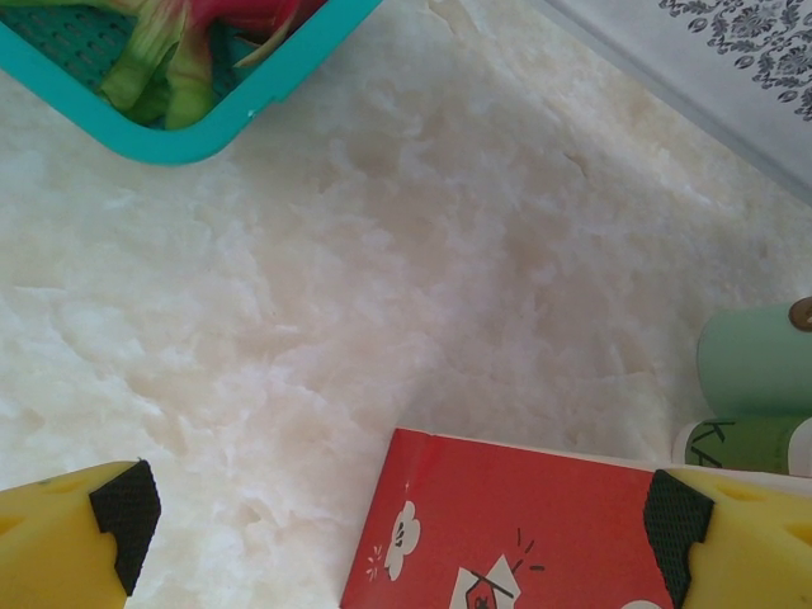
**A vertical line starts at the photo's centre and slides sideways. To cross the teal basket located at (60, 51) before reaching a side edge, which way should it slide, left or right? Return JSON.**
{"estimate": "left"}

**If someone accidentally deleted half the image and the part of the pale green holder located at (754, 354) survived, which half went, right or left? Return JSON.**
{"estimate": "left"}

